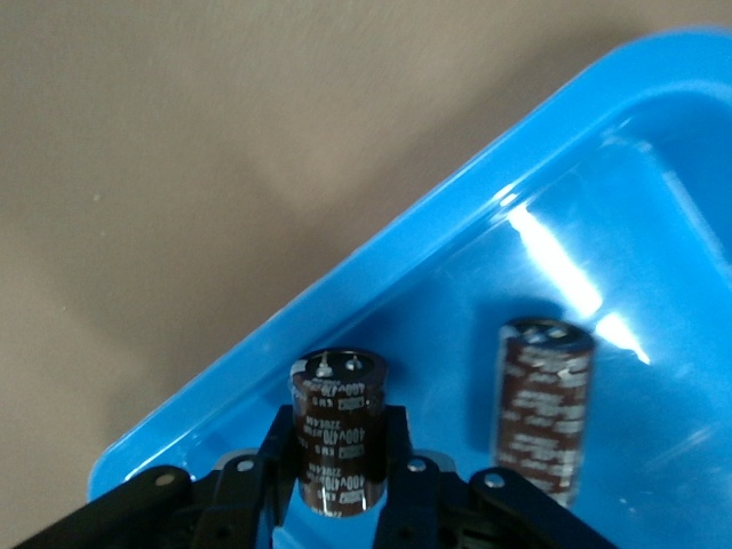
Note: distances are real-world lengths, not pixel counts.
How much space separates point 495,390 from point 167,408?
0.116 m

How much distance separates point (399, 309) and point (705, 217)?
4.04 inches

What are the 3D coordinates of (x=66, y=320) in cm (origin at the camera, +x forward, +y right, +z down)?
(17.7, -12.2, 1.7)

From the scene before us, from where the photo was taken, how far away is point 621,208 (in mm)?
143

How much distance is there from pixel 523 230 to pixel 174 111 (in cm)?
12.5

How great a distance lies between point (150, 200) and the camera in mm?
160

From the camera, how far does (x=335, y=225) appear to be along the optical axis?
15.7 cm

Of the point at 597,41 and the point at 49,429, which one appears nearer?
the point at 597,41

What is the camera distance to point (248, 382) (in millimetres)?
141

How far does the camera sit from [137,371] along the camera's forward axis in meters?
0.181

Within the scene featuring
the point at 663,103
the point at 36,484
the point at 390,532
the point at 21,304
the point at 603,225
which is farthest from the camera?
the point at 36,484

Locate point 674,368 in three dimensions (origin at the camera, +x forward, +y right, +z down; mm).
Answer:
(156, 108, 32)

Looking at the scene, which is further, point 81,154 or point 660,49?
point 81,154

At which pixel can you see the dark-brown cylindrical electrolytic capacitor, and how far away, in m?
(337,429), 0.129 m

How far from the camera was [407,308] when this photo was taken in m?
0.159

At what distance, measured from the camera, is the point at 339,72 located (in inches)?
5.64

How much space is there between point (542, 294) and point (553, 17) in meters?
0.087

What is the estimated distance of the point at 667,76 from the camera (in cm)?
10.7
